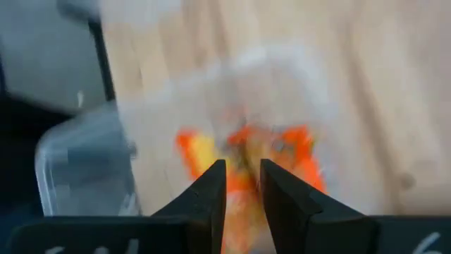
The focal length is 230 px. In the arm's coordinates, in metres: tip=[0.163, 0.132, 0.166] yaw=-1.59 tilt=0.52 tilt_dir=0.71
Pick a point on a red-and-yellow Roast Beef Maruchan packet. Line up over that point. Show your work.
Red-and-yellow Roast Beef Maruchan packet: at (244, 147)
Where the gripper would land: (284, 147)
Gap right in the image ≈ -0.048 m
Gap up in the image ≈ -0.001 m
Image right, in the arm's axes = (cos(yaw), sin(yaw)) = (cos(-1.59), sin(-1.59)) = (-0.019, -1.000)
Image up, in the arm's axes = (-sin(yaw), cos(yaw)) = (1.000, -0.019)
Move = gap right × image right + gap up × image up = -0.048 × (-0.019, -1.000) + (-0.001) × (1.000, -0.019) = (0.000, 0.048) m
Goal = tip + move = (0.163, 0.132) + (0.000, 0.048) = (0.163, 0.180) m
Length of the move = √(0.000² + 0.048²) = 0.048 m
Lined up to begin with (within 0.02 m)? 0.048 ≥ 0.02, so no
